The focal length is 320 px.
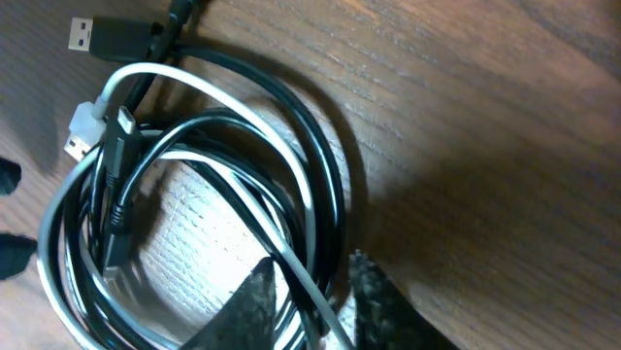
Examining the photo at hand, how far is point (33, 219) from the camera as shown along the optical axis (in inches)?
5.98

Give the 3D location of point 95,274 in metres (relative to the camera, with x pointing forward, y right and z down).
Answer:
(0.121, -0.083, 0.039)

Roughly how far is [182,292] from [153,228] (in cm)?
2.8

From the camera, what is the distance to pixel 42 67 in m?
0.133

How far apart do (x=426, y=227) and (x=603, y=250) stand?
43 mm

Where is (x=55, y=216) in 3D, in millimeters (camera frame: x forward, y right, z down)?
(119, -96, 16)

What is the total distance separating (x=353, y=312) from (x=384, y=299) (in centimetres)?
4.4

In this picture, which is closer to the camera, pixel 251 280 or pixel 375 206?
pixel 251 280

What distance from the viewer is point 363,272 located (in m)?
0.080

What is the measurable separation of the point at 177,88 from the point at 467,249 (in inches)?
4.31

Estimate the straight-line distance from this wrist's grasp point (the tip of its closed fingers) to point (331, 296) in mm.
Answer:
16

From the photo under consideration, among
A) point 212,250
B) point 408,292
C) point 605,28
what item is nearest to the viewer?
point 605,28

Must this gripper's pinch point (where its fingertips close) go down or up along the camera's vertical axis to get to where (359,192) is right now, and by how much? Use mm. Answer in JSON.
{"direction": "up", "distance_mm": 29}

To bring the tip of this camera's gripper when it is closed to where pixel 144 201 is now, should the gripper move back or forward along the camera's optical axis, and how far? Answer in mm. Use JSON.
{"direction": "forward", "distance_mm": 32}

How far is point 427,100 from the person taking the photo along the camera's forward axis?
8.8cm

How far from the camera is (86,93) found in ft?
0.418

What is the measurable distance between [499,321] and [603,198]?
1.70 inches

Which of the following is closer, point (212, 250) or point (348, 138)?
point (348, 138)

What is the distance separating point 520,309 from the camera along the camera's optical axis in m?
0.089

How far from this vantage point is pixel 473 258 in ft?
0.298

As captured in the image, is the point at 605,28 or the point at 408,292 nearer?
the point at 605,28

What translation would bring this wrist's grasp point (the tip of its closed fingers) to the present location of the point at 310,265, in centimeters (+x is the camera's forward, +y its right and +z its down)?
(0.1, 0.1, -0.7)

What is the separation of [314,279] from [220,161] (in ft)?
0.158

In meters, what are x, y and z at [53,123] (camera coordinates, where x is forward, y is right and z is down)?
(0.136, -0.111, -0.022)

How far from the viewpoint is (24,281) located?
6.40 inches

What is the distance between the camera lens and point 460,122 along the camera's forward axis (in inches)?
3.39

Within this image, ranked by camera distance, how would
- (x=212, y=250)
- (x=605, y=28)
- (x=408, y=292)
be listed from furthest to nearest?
(x=212, y=250) > (x=408, y=292) > (x=605, y=28)
